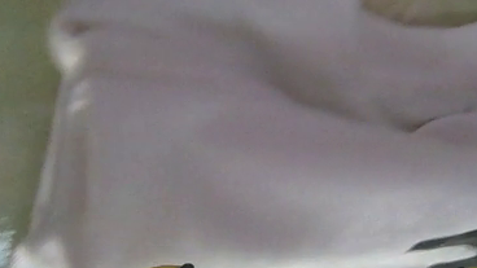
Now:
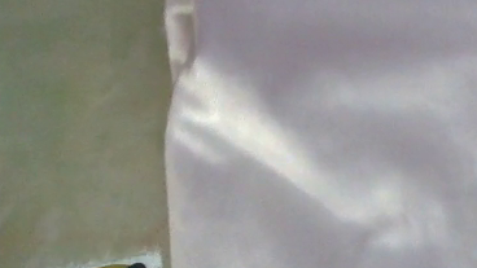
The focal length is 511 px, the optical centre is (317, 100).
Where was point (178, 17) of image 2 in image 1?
moved
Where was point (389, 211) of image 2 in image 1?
out of view
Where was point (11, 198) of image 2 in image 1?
out of view
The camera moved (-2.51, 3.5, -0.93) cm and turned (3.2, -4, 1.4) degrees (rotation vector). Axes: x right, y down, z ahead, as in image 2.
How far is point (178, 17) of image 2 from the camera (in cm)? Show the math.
Match in image 1: it moved, so can't triangulate
Depth by eye ~ 15.3 cm
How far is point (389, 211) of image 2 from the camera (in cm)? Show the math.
Match in image 1: out of view, so can't triangulate
Depth by eye ~ 18.9 cm
